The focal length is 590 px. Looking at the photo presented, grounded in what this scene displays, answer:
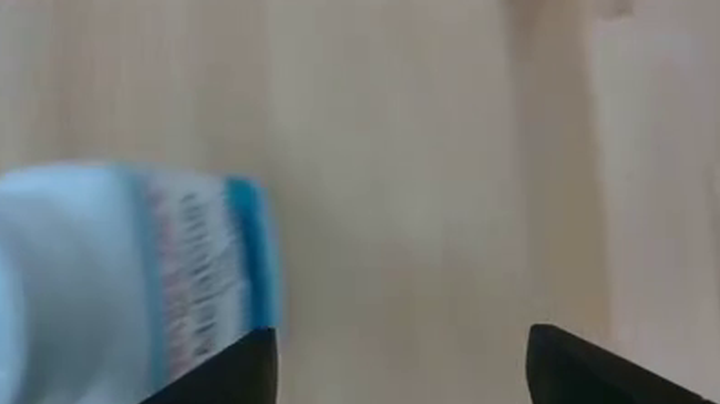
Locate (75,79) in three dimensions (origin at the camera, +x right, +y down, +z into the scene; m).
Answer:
(-0.083, -0.036, 0.173)

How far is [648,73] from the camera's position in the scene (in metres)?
0.264

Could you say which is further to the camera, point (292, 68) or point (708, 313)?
point (708, 313)

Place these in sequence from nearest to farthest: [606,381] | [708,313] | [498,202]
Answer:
[606,381] < [498,202] < [708,313]

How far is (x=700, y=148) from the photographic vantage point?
0.257 m

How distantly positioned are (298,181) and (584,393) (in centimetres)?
9.1

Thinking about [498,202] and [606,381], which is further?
[498,202]

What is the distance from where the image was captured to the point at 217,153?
159 mm

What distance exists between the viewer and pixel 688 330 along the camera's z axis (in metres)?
0.256

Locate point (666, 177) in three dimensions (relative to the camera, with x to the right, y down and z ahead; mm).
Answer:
(133, -10, 261)

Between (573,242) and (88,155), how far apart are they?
205 millimetres

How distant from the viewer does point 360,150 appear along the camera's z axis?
14.8cm

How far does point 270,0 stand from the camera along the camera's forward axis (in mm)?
156

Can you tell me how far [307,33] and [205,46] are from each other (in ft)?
0.097

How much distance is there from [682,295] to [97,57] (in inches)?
9.73

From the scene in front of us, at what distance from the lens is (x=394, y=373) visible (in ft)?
0.473

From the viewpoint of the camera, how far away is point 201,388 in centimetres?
7.6

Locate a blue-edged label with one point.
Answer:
(201, 273)
